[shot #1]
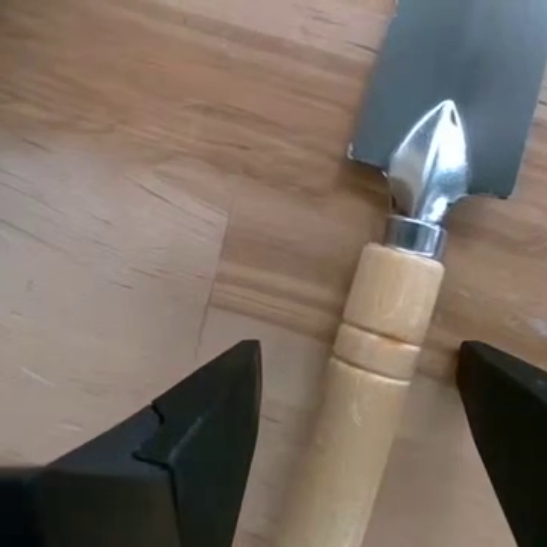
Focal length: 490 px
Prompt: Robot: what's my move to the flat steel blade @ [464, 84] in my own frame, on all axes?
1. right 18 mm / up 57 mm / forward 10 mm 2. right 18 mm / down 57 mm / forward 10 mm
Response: 1

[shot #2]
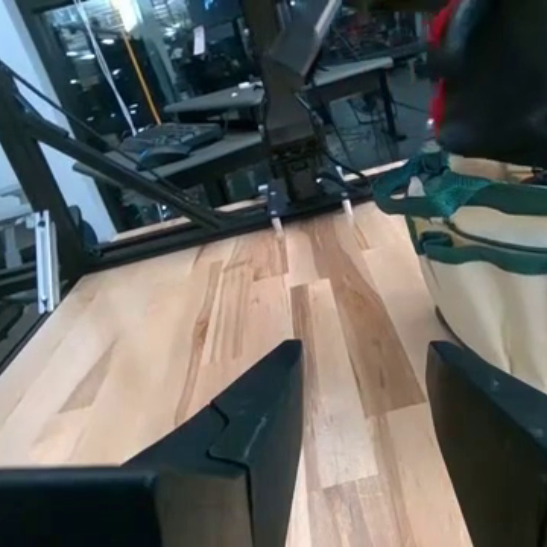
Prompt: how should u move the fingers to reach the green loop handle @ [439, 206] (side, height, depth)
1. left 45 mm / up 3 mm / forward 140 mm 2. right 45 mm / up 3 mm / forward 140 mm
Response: 2

